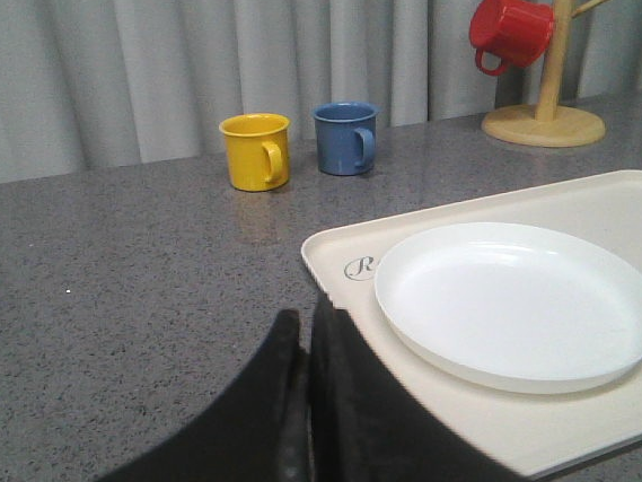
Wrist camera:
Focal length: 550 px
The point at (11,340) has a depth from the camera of 39.5cm.
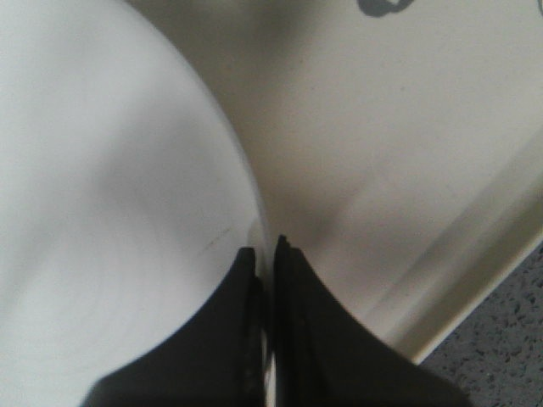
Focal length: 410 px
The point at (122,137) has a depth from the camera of 13.6cm.
